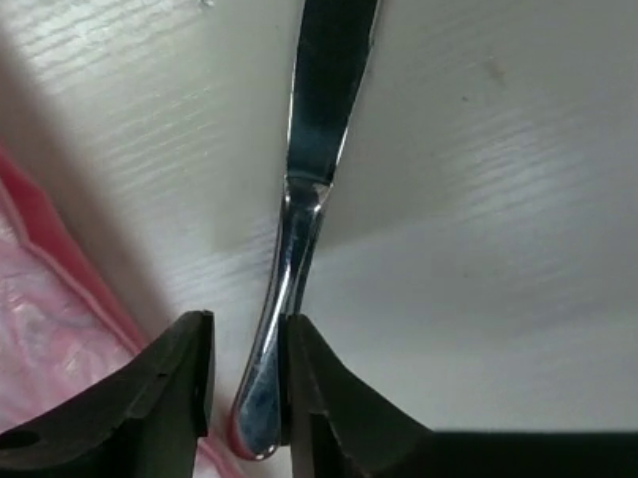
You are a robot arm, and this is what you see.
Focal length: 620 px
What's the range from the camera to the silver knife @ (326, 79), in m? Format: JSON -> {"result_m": 0.138}
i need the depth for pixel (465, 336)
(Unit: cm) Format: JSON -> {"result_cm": 17.8}
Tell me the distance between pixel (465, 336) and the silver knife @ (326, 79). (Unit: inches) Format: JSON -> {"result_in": 3.3}
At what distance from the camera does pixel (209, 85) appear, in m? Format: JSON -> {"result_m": 0.141}
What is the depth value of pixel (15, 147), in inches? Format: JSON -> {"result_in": 5.7}
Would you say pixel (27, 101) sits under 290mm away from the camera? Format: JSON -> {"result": true}
